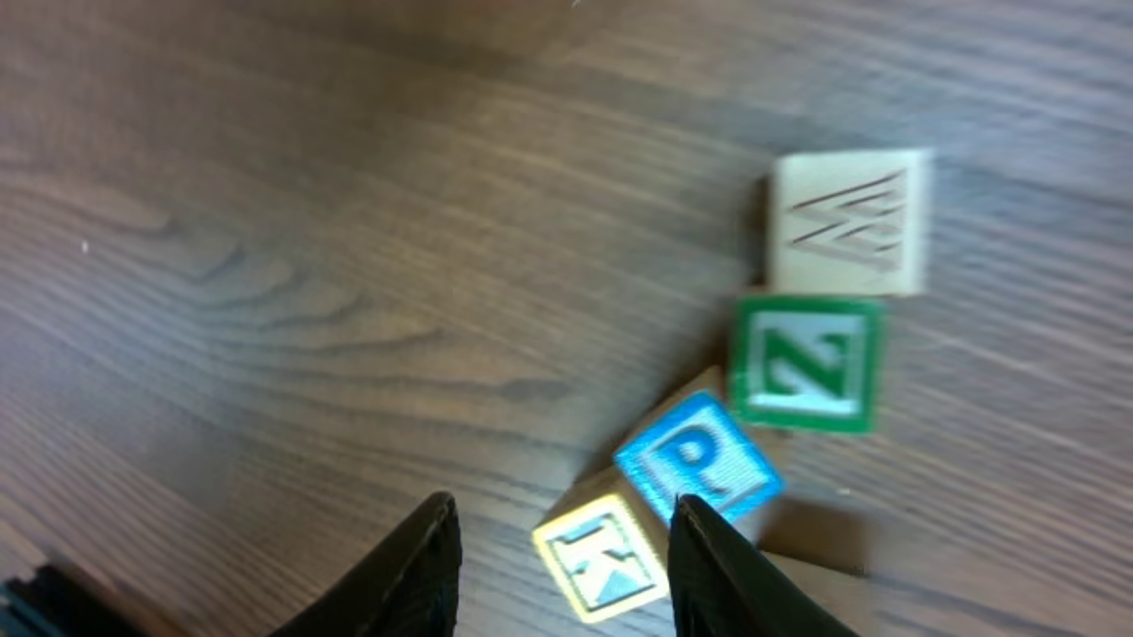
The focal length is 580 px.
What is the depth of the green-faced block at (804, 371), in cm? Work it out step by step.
Real span ≈ 2.9 cm
Opposite edges: (801, 426), (809, 298)
Apparent span = sqrt((809 - 801)^2 + (426 - 298)^2) = 128 px
Distance = focal length * real span / apparent span = 580 * 2.9 / 128 = 13.1 cm
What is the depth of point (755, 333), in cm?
13.0
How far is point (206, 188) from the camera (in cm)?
22.7
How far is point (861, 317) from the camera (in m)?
0.12
